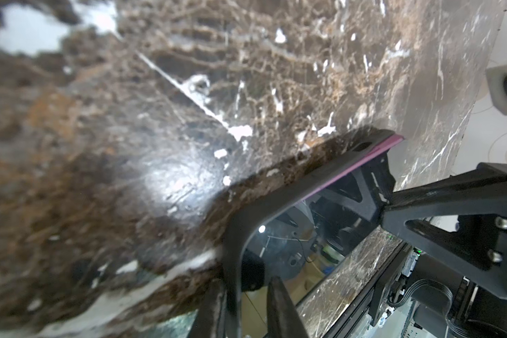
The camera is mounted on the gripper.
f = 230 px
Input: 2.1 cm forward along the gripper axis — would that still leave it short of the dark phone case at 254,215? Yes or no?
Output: no
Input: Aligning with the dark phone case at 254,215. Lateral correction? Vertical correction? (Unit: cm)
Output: right 0.4 cm / up 3.0 cm
